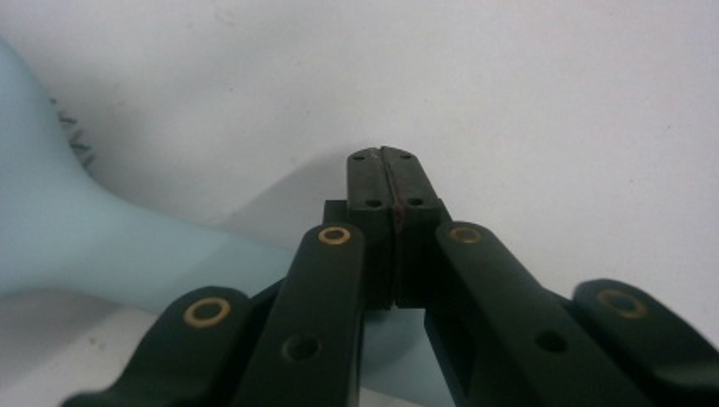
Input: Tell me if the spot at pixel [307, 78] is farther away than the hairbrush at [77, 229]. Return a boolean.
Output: True
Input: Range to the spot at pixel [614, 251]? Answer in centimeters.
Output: It's 13.2 cm away.
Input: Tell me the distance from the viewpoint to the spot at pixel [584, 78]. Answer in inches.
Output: The depth is 5.3 in.
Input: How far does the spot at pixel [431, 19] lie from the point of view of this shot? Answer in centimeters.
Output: About 12.4 cm.
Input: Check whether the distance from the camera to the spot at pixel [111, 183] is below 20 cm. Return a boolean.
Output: True
